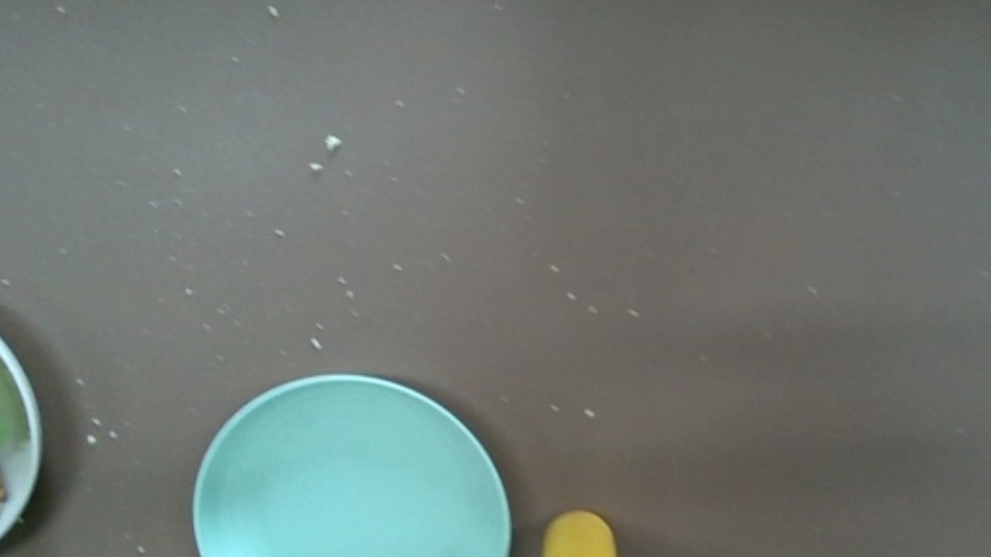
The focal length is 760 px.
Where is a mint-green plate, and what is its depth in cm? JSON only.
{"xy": [350, 511], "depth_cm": 49.9}
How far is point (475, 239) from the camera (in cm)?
46.8
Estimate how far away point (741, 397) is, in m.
0.499
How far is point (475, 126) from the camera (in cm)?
45.4
